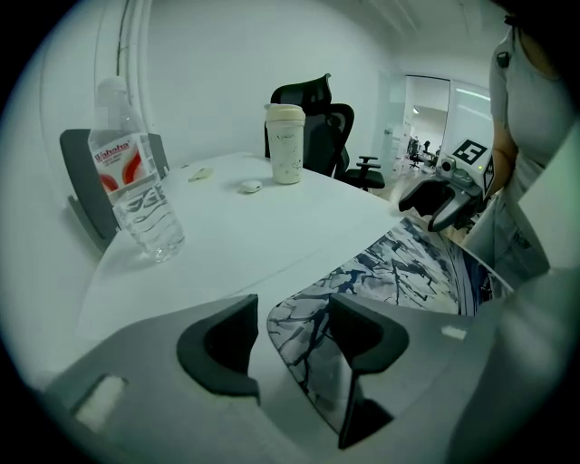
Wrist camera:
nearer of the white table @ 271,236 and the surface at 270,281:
The surface at 270,281.
